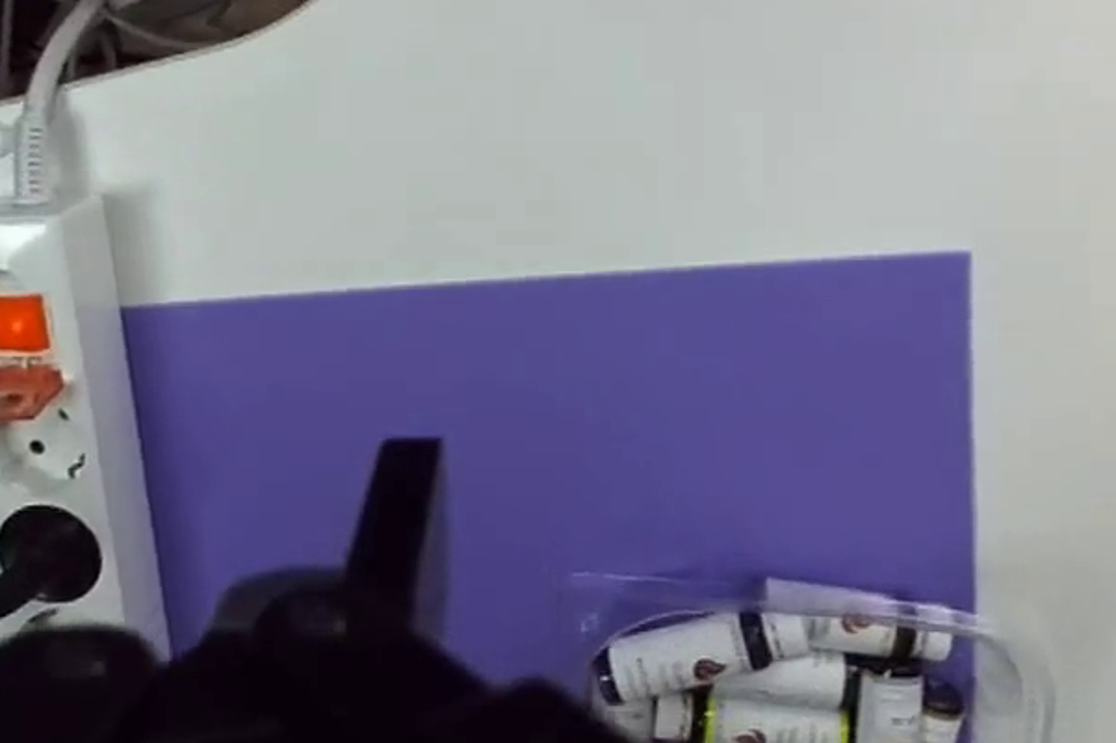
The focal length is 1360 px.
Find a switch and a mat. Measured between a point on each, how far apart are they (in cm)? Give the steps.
Switch: pixel (19, 322), depth ≈ 47.3 cm
Mat: pixel (558, 411), depth ≈ 51.8 cm
Offset across the image ≈ 19.0 cm
Depth offset = 51.8 − 47.3 = 4.5 cm
Distance = √(offset across the image² + depth offset²) = √(19.0² + 4.5²) = 19.5 cm
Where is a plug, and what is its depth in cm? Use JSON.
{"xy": [51, 554], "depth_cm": 48.5}
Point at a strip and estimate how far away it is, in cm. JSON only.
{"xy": [106, 439], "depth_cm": 49.3}
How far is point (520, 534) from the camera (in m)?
0.533
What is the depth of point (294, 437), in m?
0.523
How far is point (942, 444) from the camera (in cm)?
51.8
